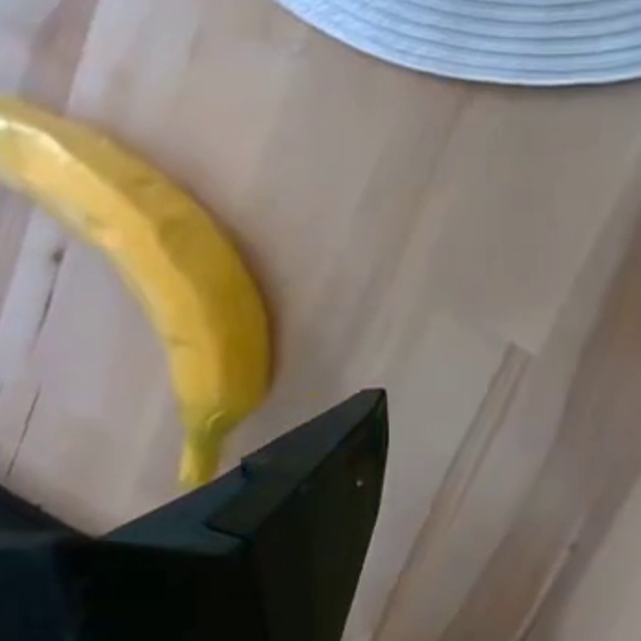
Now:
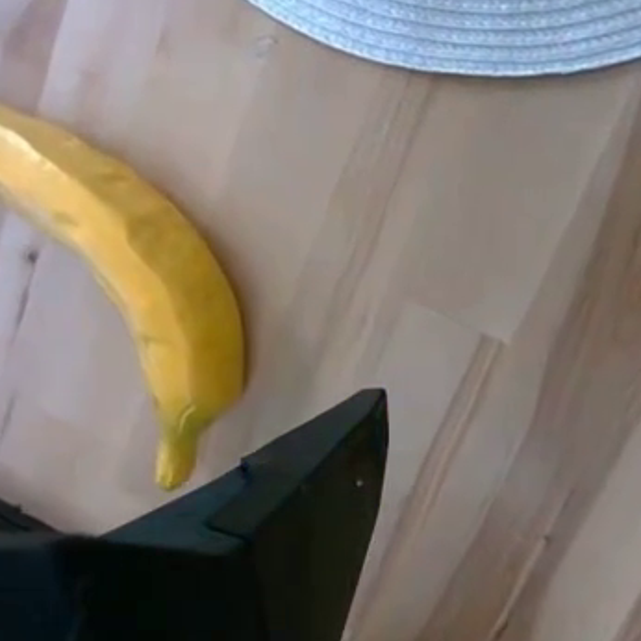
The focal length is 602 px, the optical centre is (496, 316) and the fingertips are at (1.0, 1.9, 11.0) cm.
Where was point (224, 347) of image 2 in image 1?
[251, 351]
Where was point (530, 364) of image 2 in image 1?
[558, 374]
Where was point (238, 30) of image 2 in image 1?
[269, 33]
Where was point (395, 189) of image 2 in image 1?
[424, 197]
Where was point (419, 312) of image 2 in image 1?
[445, 320]
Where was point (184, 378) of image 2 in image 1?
[211, 382]
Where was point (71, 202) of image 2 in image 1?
[101, 205]
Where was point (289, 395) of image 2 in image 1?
[313, 400]
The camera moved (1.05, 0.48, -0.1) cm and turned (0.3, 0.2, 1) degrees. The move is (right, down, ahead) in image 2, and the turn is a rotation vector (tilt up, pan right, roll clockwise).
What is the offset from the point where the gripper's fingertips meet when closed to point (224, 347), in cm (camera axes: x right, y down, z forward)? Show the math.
In image 1: (251, 351)
Lens distortion: small
With the camera's turn undone = (251, 351) rotated by (-0.3, -0.2, -1) degrees = (249, 359)
Parallax in x = 249 - 224 = 25 px
Pixels from centre = 249 - 496 = -247 px
Depth = (focal length × move right - pixels from centre × move ahead) / parallax = (602 × 1.05 - (-247) × (-0.1)) / 25 = (632.1 - 24.7) / 25 = 607.4 / 25 = 24.3 cm
Right of the camera = (x - centre x) × depth / focal length = (224 - 496) × 24.3 / 602 = -11.0 cm
Down from the camera = (y - centre y) × depth / focal length = (347 - 316) × 24.3 / 602 = 1.3 cm
From the fingertips = (right, down, depth) - fingertips = (-11.0, 1.3, 24.3) - (1.0, 1.9, 11.0) = (-12.0, -0.6, 13.3) cm
If I closed now, would that point be between the fingertips? no
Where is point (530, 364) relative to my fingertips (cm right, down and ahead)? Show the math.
In image 1: (558, 374)
Lens distortion: small
With the camera's turn undone = (558, 374) rotated by (-0.3, -0.2, -1) degrees = (557, 376)
Parallax in x = 557 - 530 = 27 px
Pixels from centre = 557 - 496 = 61 px
Depth = (focal length × move right - pixels from centre × move ahead) / parallax = (602 × 1.05 - 61 × (-0.1)) / 27 = (632.1 - (-6.1)) / 27 = 638.2 / 27 = 23.6 cm
Right of the camera = (x - centre x) × depth / focal length = (530 - 496) × 23.6 / 602 = 1.3 cm
Down from the camera = (y - centre y) × depth / focal length = (364 - 316) × 23.6 / 602 = 1.9 cm
From the fingertips = (right, down, depth) - fingertips = (1.3, 1.9, 23.6) - (1.0, 1.9, 11.0) = (0.3, 0.0, 12.6) cm
If I closed now, would that point be between the fingertips? no
